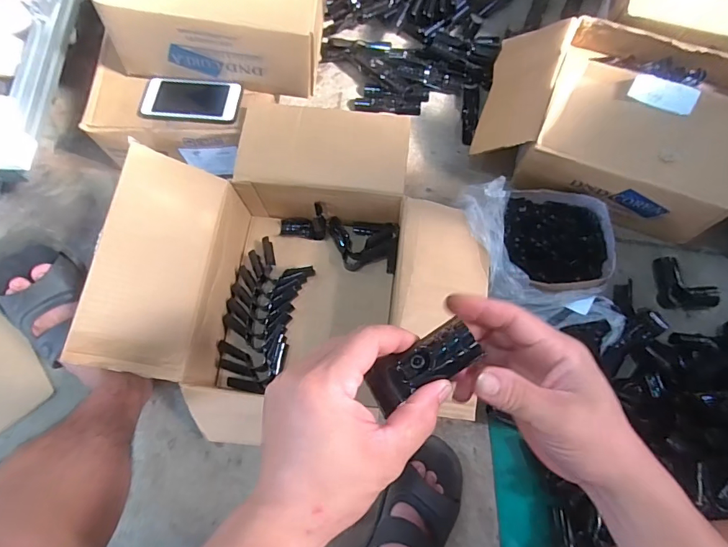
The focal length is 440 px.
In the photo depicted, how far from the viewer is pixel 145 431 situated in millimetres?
694

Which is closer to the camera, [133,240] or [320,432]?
[320,432]

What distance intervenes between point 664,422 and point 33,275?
0.858 meters

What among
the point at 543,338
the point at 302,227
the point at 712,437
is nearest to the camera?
the point at 543,338

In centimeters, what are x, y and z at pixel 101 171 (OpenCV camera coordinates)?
(-49.9, -19.3, 82.9)

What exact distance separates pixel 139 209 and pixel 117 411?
0.252 m

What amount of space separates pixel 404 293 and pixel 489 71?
0.537 m

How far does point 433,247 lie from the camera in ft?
2.086

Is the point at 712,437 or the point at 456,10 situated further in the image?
the point at 456,10

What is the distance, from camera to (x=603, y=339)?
67.1 cm

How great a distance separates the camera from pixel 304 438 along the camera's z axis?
239 millimetres

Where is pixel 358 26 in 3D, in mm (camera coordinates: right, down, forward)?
(-13, -540, 953)

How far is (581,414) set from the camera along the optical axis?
279mm

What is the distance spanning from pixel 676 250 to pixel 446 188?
1.310 ft

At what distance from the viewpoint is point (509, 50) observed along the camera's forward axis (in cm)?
84.2

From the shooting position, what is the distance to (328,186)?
0.687 m

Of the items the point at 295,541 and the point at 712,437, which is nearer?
the point at 295,541

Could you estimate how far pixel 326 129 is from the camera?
27.51 inches

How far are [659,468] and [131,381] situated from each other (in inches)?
23.97

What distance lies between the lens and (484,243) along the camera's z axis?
64.5cm

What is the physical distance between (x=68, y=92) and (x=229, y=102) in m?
0.421

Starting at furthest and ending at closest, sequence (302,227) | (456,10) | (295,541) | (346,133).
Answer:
1. (456,10)
2. (302,227)
3. (346,133)
4. (295,541)

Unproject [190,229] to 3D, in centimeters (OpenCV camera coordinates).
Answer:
(-24.2, -6.2, 60.7)
